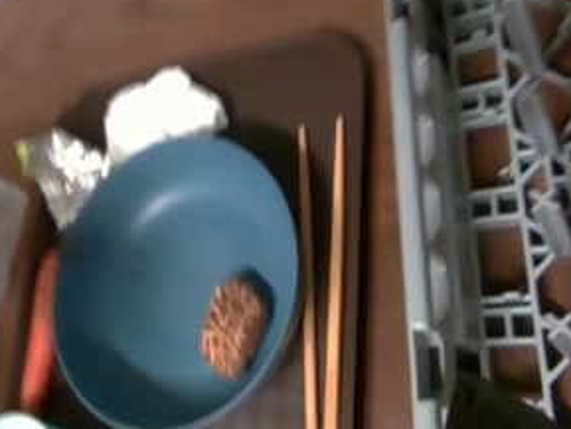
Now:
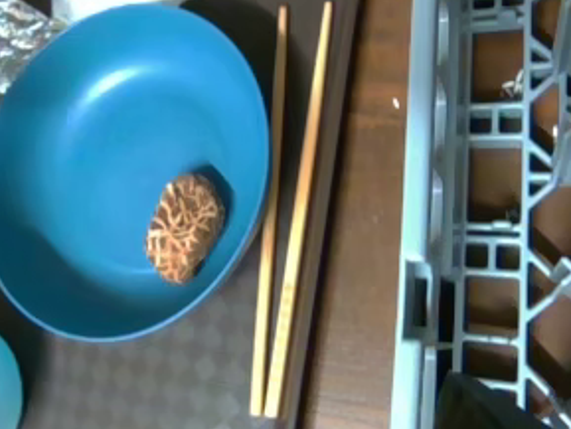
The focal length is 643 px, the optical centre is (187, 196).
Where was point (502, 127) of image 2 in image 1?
[502, 209]
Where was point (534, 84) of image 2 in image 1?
[523, 168]
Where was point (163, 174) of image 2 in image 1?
[211, 281]
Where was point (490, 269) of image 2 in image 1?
[509, 338]
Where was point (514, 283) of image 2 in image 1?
[533, 348]
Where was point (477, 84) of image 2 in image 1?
[476, 173]
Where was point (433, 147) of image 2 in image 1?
[427, 234]
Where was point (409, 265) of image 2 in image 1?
[419, 336]
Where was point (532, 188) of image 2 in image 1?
[535, 260]
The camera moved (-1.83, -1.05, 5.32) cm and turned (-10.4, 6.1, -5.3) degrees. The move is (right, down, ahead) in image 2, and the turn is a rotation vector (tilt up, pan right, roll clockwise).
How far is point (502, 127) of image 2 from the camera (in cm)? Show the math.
Match in image 1: (502, 209)
Lens distortion: small
Without the rotation = (502, 209) rotated by (10.4, -6.1, 5.3) degrees = (426, 119)
Disparity in x = 426 - 502 = -76 px
Pixels from centre = 426 - 187 = 239 px
Depth = (focal length × move right - pixels from centre × move ahead) / disparity = (643 × (-1.83) - 239 × 5.32) / (-76) = (-1176.69 - 1271.48) / (-76) = -2448.17 / (-76) = 32.2 cm
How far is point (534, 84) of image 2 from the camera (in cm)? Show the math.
Match in image 1: (523, 168)
Lens distortion: small
Without the rotation = (523, 168) rotated by (10.4, -6.1, 5.3) degrees = (452, 81)
Disparity in x = 452 - 534 = -82 px
Pixels from centre = 452 - 187 = 265 px
Depth = (focal length × move right - pixels from centre × move ahead) / disparity = (643 × (-1.83) - 265 × 5.32) / (-82) = (-1176.69 - 1409.8) / (-82) = -2586.49 / (-82) = 31.5 cm
